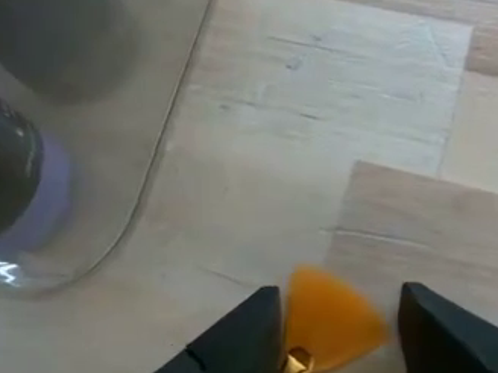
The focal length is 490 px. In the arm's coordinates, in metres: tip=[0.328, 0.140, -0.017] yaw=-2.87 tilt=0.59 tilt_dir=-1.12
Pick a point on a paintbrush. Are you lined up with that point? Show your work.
Paintbrush: at (333, 322)
Where the gripper would land: (352, 308)
Gap right in the image ≈ -0.004 m
Gap up in the image ≈ -0.003 m
Image right, in the arm's axes = (cos(yaw), sin(yaw)) = (cos(-2.87), sin(-2.87)) = (-0.963, -0.268)
Image up, in the arm's axes = (-sin(yaw), cos(yaw)) = (0.268, -0.963)
Move = gap right * image right + gap up * image up = -0.004 * (-0.963, -0.268) + (-0.003) * (0.268, -0.963) = (0.003, 0.004) m
Goal = tip + move = (0.328, 0.140) + (0.003, 0.004) = (0.331, 0.144) m
Length of the move = sqrt(0.003^2 + 0.004^2) = 0.005 m
Lined up (within 0.02 m)? 0.005 < 0.02, so yes
